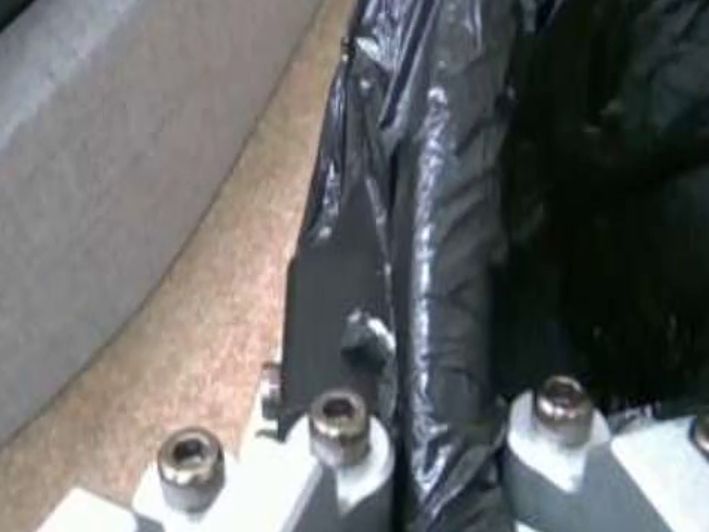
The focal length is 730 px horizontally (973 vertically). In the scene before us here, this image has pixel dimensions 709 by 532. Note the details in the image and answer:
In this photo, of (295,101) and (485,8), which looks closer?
(485,8)

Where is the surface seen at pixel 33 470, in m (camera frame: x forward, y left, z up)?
(0.468, 0.214, -0.103)

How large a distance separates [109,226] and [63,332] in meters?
0.062

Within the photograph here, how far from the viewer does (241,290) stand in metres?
0.513

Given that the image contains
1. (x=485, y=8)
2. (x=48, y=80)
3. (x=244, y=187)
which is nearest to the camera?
(x=485, y=8)

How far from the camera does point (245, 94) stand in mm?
544

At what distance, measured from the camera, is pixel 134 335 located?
19.85 inches

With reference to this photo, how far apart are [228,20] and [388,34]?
1.219 feet

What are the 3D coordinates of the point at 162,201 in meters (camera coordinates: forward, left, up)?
(0.489, 0.132, 0.033)

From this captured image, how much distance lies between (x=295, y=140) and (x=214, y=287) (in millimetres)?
115

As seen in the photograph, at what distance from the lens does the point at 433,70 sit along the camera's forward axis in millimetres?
121

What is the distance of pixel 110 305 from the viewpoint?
1.594 ft

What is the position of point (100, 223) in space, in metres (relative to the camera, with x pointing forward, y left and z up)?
(0.440, 0.159, 0.019)

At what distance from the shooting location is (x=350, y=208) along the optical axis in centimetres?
13.0

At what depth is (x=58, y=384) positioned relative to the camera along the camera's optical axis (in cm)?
48.1

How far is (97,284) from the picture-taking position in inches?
18.25

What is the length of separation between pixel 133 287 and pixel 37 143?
139mm

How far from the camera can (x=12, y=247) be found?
390mm

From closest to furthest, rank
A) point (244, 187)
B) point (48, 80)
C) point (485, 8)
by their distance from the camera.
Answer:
point (485, 8) → point (48, 80) → point (244, 187)

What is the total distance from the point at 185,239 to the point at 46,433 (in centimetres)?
14.0

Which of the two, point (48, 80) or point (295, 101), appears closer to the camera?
point (48, 80)
